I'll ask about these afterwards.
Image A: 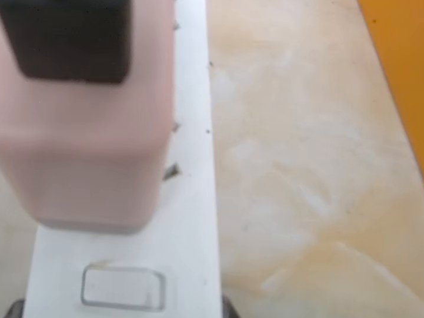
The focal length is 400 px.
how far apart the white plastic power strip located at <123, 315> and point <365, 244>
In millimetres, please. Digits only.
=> 77
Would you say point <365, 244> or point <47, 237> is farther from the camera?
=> point <365, 244>
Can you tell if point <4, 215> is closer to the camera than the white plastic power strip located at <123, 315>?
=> No
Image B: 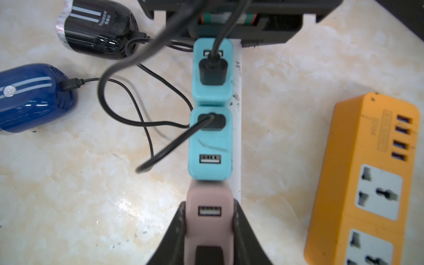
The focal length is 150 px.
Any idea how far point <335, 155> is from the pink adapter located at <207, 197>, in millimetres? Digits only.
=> 137
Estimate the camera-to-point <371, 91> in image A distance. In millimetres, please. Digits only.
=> 154
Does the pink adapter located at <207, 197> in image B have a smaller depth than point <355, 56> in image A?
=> Yes
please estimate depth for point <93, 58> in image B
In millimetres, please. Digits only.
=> 171
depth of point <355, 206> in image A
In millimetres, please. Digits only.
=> 134
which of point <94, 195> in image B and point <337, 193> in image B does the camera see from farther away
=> point <94, 195> in image B
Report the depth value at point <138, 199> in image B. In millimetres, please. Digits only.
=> 150
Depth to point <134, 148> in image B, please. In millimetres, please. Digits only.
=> 156
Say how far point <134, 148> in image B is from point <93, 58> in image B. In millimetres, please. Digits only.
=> 110
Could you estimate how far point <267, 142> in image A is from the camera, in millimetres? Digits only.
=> 135
